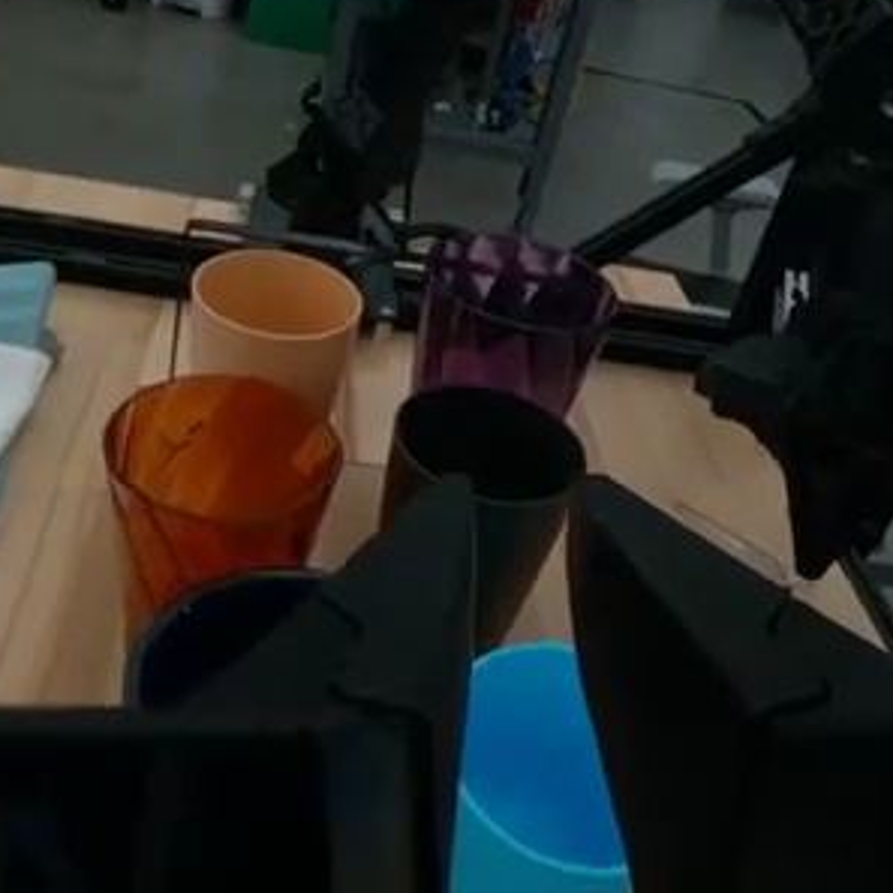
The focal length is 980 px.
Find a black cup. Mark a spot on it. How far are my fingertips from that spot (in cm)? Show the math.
Where the fingertips would meet: at (538, 530), depth ≈ 11.0 cm
Black cup: at (224, 617), depth ≈ 34.6 cm
Ahead = object depth - fingertip depth = 34.6 - 11.0 = 23.6 cm
Right of the fingertips ≈ -9.0 cm
Down from the fingertips ≈ 7.2 cm
Total distance = √(ahead² + right² + down²) = √(23.6² + (-9.0)² + 7.2²) = 26.3 cm
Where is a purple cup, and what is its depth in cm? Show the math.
Position in the image: (524, 275)
Edge pixels: (426, 305), (603, 336)
Size in the image = √((603 - 426)² + (336 - 305)²) = 180 px
True size ≈ 8.1 cm
Distance from the camera = focal length × true size / size in the image = 980 × 8.1 / 180 = 44.1 cm
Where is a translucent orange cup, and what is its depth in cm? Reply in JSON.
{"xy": [217, 443], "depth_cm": 41.9}
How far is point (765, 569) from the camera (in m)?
0.636
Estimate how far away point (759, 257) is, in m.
0.788
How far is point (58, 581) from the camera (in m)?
0.495
